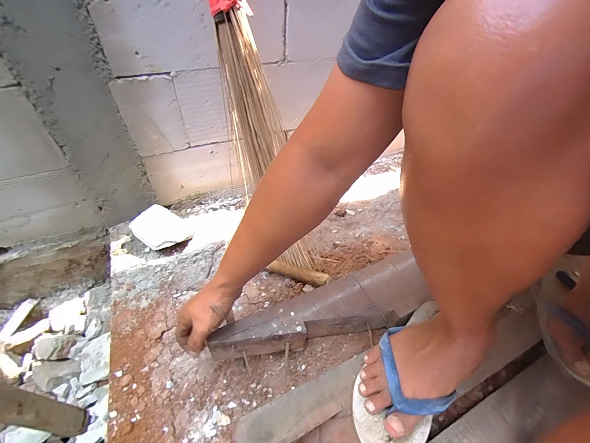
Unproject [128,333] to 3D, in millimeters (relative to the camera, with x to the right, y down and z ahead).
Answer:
(-381, 255, 636)

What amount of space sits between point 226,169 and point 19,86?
1.647 feet

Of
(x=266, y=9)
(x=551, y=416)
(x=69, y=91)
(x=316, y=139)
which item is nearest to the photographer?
(x=316, y=139)

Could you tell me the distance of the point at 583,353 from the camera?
0.437m

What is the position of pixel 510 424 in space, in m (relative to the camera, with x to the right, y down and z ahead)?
(0.298, 0.280, 0.385)

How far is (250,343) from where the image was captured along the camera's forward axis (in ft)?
1.472

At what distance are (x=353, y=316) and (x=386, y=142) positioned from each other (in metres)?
0.323

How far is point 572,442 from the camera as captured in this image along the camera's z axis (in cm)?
25.7

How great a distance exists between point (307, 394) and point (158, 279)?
51.5 centimetres

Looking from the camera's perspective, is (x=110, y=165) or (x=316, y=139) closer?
(x=316, y=139)

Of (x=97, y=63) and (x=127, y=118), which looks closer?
(x=97, y=63)

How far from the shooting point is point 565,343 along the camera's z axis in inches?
17.75

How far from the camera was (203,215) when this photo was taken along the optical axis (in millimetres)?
943

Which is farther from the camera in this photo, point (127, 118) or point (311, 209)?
point (127, 118)

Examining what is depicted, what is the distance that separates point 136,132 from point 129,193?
199mm

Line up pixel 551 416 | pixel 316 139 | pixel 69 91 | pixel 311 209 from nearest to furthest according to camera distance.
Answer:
pixel 316 139 < pixel 311 209 < pixel 551 416 < pixel 69 91

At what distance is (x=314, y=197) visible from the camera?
30.2cm

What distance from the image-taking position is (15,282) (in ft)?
2.867

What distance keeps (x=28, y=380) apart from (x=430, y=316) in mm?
1113

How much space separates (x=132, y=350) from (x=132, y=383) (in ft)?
0.234

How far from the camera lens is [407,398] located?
35.4 cm

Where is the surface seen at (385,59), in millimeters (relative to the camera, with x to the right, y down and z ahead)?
(62, -111, 191)

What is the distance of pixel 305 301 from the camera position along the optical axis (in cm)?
49.1
